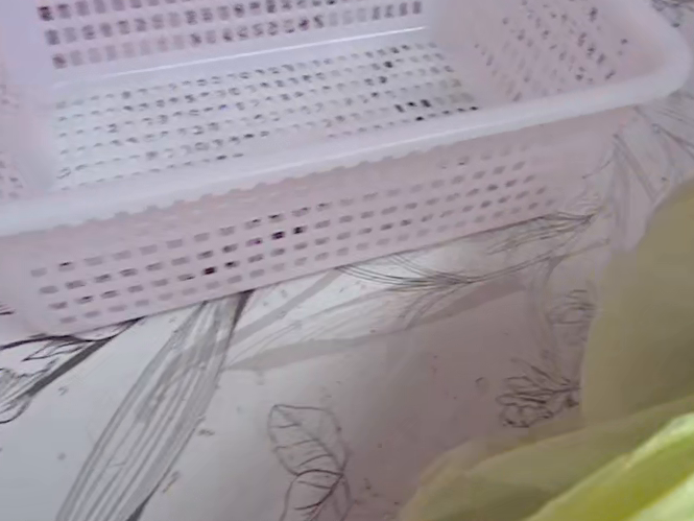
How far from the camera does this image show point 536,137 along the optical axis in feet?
0.976

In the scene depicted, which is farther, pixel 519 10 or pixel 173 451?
pixel 519 10

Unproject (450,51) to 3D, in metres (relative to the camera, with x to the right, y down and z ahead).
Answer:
(0.077, -0.143, 0.502)

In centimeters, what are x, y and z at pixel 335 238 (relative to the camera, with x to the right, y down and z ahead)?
(-0.4, -1.0, 32.9)

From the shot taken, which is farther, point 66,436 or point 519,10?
point 519,10

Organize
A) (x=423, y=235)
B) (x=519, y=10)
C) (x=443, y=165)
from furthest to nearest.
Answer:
(x=519, y=10)
(x=423, y=235)
(x=443, y=165)

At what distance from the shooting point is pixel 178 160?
16.74 inches

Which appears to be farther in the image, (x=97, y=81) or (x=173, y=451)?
(x=97, y=81)

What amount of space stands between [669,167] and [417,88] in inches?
6.74

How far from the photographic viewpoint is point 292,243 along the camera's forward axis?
1.053 feet

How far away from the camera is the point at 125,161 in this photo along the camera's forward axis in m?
0.424

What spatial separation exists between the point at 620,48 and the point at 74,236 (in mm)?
265

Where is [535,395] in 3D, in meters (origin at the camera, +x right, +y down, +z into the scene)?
(0.088, 0.057, 0.318)

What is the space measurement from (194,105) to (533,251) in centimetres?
23.2

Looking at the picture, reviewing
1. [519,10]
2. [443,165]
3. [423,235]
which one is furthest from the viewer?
[519,10]

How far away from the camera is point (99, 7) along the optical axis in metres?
0.449

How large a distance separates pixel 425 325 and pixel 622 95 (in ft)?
0.445

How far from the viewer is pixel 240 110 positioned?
45.7 centimetres

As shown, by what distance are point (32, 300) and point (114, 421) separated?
0.192ft

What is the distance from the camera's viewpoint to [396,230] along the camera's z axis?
1.115ft

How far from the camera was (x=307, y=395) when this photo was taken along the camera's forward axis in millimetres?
322

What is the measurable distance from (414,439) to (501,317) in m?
0.077

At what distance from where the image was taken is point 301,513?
28.7 cm
